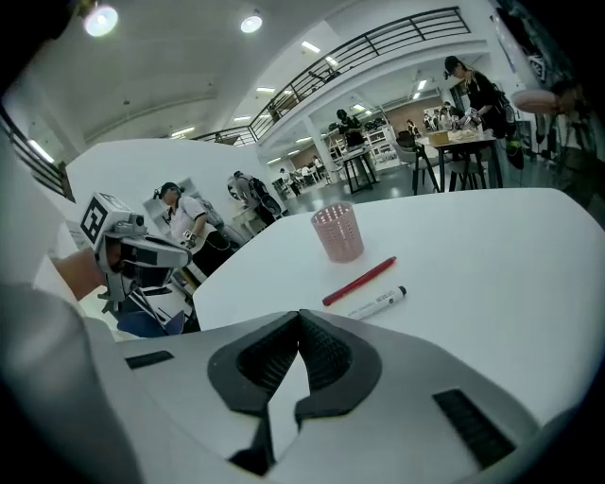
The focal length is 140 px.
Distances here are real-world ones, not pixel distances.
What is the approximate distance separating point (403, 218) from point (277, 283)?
1.125ft

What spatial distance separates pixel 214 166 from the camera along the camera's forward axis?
2.65m

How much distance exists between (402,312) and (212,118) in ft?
28.04

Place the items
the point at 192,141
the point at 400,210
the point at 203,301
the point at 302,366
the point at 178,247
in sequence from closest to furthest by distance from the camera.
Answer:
the point at 302,366, the point at 178,247, the point at 400,210, the point at 203,301, the point at 192,141

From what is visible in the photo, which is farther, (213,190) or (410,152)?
(213,190)

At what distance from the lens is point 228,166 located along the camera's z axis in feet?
9.70

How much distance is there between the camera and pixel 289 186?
5.13m

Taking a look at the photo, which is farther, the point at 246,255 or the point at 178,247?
the point at 246,255

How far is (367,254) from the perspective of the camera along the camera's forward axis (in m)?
0.27

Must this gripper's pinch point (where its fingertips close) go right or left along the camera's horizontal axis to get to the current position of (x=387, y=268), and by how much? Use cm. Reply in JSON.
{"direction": "right", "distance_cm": 15.3}

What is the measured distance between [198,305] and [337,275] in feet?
1.55

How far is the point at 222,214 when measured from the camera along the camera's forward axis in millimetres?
2723

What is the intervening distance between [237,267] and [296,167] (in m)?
5.40

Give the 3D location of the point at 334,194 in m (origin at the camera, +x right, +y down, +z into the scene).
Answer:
(0.867, -1.172, 3.523)

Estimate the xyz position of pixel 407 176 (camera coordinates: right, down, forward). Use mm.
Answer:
(2184, -1292, 2359)

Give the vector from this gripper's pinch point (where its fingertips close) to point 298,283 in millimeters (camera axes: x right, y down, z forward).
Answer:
(2, 40, 191)

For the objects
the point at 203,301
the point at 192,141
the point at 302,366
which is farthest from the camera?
the point at 192,141

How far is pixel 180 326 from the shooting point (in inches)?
36.32

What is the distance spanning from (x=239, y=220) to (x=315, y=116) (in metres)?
4.06

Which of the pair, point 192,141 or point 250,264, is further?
point 192,141

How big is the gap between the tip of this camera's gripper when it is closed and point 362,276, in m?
0.16

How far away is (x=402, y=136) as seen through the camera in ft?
9.01

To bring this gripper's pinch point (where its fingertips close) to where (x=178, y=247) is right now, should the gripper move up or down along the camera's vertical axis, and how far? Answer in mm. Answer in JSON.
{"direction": "up", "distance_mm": 41}

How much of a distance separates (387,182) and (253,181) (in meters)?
2.75

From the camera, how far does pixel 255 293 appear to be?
33.3 cm

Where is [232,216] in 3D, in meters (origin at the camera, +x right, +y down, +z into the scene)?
(-1.483, -0.517, 2.905)

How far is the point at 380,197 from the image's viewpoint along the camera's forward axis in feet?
7.06
